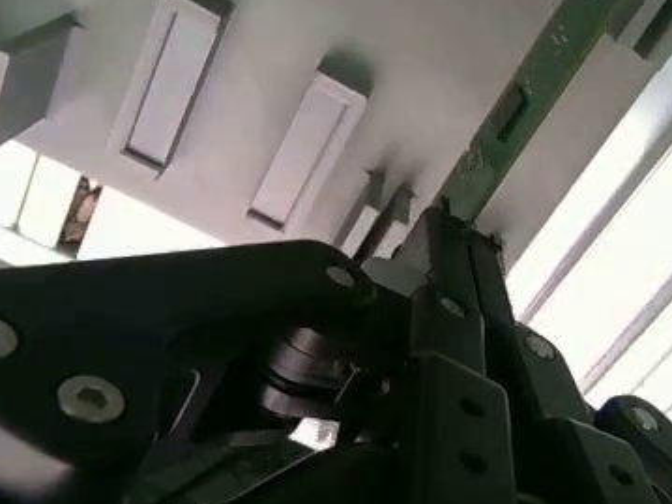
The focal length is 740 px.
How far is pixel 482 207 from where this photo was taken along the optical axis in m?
0.16

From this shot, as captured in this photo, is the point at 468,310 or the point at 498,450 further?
the point at 468,310

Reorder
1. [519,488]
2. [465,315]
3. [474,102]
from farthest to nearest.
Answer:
[474,102] > [465,315] > [519,488]

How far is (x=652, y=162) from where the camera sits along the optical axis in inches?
9.48

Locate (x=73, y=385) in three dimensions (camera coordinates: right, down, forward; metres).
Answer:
(-0.026, 0.013, 0.076)

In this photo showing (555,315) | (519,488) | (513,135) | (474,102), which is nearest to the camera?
(519,488)

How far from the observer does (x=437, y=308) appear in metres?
0.12

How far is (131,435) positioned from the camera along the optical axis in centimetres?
7.3

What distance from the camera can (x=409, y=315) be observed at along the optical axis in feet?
0.40

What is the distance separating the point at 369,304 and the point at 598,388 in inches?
7.99

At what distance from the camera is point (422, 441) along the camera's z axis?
0.08m

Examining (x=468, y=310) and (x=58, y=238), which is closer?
(x=468, y=310)

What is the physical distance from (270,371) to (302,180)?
13.7 centimetres

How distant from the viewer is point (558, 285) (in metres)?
0.27

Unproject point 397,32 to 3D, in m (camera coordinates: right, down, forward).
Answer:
(0.019, -0.065, 0.225)

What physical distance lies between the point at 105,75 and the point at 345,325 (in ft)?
0.54

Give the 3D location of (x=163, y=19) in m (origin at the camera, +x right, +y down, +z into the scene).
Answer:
(-0.049, -0.066, 0.222)

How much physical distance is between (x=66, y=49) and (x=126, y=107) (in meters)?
0.03

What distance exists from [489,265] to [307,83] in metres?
0.11

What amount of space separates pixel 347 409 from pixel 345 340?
0.01 metres

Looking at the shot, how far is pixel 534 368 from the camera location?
11.9 cm

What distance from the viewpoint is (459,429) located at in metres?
0.09

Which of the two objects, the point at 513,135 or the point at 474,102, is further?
the point at 474,102
